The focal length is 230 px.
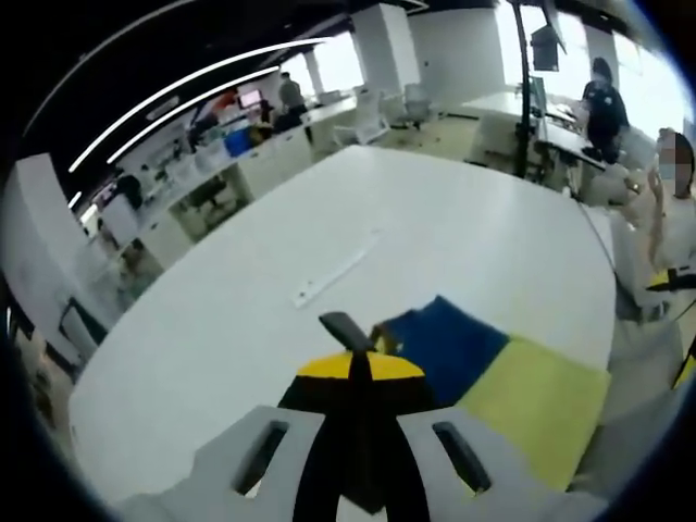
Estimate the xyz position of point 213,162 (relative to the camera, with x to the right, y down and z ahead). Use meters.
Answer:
(-1.366, -0.878, 1.761)

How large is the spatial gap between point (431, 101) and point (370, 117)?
1.450 metres

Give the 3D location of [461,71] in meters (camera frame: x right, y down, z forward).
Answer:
(2.008, -3.535, 3.042)

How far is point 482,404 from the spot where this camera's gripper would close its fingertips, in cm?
26.2

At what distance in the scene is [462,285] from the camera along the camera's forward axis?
0.392 meters

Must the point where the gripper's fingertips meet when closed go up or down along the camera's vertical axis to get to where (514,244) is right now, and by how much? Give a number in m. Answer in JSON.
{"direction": "up", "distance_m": 0.074}

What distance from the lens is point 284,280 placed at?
0.508m

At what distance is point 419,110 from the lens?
2.893 m

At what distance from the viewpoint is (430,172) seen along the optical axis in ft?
2.393

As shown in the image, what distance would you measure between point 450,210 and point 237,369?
1.997 feet

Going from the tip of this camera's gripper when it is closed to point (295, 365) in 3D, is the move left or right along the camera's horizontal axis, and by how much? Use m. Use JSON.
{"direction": "left", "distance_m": 0.103}

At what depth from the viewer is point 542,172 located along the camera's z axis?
1.551 m

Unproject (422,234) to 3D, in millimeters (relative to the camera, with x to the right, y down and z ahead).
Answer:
(150, -47, 515)

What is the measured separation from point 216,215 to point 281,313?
287.9cm

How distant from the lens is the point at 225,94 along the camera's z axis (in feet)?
13.404

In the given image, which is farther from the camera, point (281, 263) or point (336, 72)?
point (336, 72)

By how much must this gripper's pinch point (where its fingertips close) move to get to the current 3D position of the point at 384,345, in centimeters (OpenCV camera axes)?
(4.5, 9.2, 21.9)

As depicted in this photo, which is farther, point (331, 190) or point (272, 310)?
point (331, 190)

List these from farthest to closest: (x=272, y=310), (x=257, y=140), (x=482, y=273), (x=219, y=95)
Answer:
1. (x=219, y=95)
2. (x=257, y=140)
3. (x=272, y=310)
4. (x=482, y=273)

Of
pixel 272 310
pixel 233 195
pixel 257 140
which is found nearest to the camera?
pixel 272 310

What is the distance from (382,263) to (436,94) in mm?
5008

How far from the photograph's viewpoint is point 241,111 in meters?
4.222

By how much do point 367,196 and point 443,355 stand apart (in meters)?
0.515

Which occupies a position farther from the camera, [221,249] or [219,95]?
[219,95]

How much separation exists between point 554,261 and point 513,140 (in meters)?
1.902

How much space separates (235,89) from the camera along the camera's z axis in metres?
4.172

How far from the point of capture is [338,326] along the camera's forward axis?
0.136 metres
